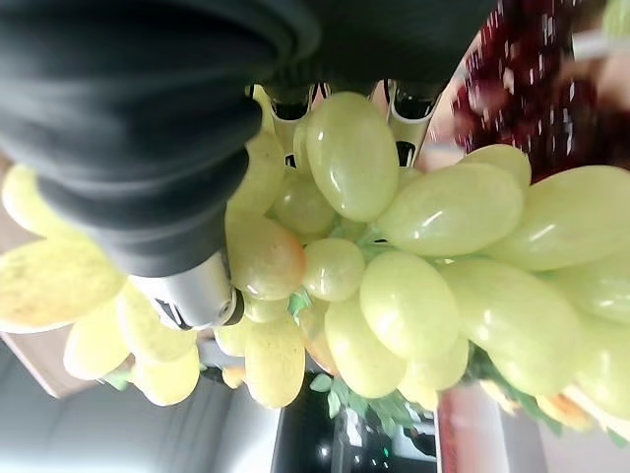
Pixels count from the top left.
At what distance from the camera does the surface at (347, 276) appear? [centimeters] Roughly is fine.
9 cm.
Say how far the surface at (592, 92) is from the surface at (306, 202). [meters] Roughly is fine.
0.17 m.
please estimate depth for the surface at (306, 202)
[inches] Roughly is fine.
4 in.
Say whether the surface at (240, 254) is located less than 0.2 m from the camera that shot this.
Yes.
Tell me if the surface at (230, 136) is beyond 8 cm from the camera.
No.
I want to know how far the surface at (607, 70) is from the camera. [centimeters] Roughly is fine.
15 cm.
